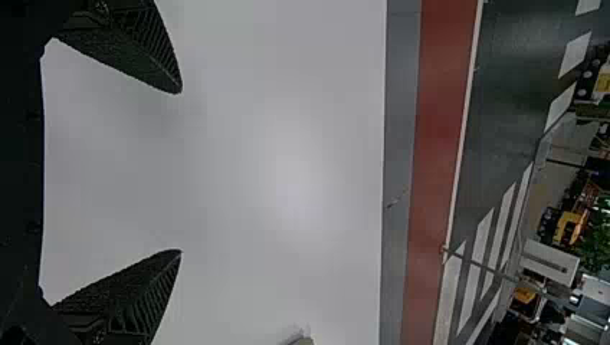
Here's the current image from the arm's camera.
1. Checking: how far is point (373, 128) from my camera right now? Round it.
44 cm
2. So how much further back is point (476, 275) than point (459, 260), then? Round it.
95 cm
3. How far does point (482, 32) sit from point (459, 260)? Round it.
275 cm
4. Find the distance between point (515, 262) and the camera. Round it.
672 cm
5. depth check: point (403, 49) vs point (419, 153), which is farther
Point (419, 153)
